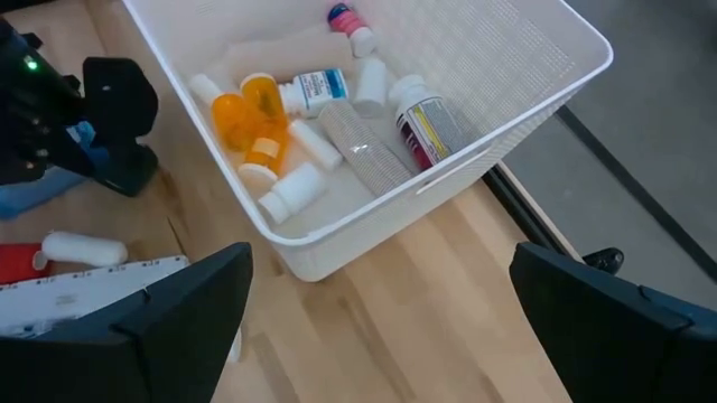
- gripper opening for the small white bottle located at (319, 87): 5.2 cm
- foreground pick, the long white pill organizer vs the small white bottle located at (319, 87): the long white pill organizer
- the small white bottle located at (319, 87) size along longest axis: 8.1 cm
